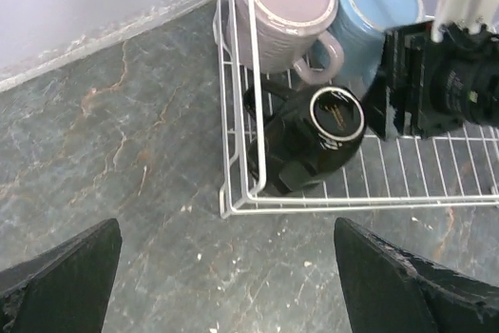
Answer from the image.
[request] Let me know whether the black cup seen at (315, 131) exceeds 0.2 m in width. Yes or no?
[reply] no
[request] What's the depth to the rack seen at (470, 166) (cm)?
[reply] 51.4 cm
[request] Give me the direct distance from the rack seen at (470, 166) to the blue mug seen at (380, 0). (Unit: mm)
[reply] 282 mm
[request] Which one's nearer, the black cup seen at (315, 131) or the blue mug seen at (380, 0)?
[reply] the black cup
